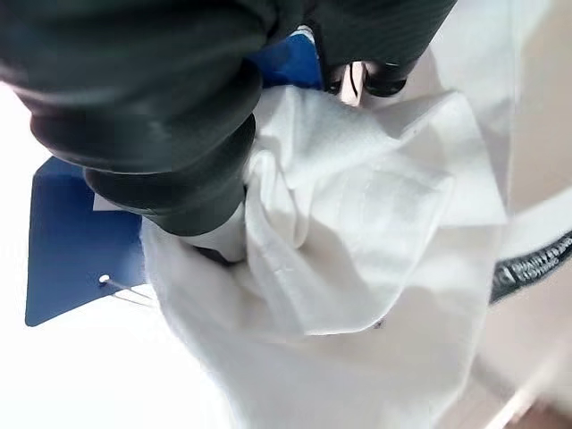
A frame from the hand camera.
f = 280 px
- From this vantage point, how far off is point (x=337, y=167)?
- ~8.1 centimeters
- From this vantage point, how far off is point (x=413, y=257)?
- ~9.4 centimeters
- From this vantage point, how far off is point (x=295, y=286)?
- ~8.1 centimeters
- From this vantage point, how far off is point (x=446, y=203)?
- ~9.3 centimeters
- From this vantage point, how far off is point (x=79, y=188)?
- ~12.1 centimeters
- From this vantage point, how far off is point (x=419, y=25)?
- ~6.5 centimeters
